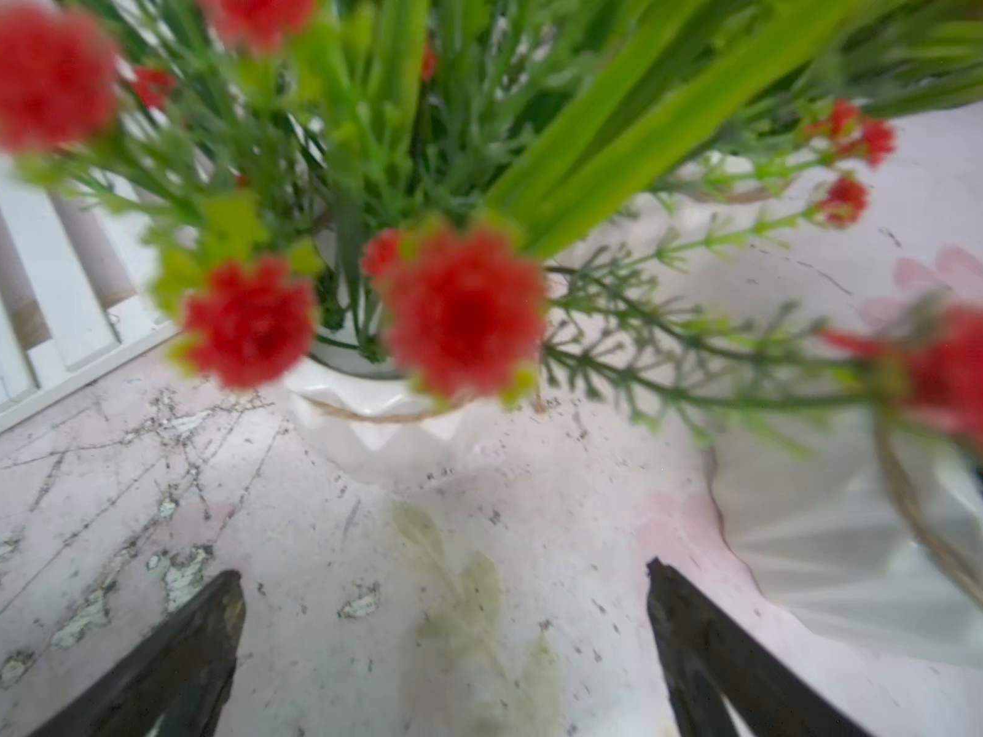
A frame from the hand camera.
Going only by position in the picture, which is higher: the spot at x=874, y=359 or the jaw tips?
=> The spot at x=874, y=359.
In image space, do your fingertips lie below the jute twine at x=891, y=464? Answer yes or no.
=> Yes.
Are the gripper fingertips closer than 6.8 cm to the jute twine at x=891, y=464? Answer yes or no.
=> No.
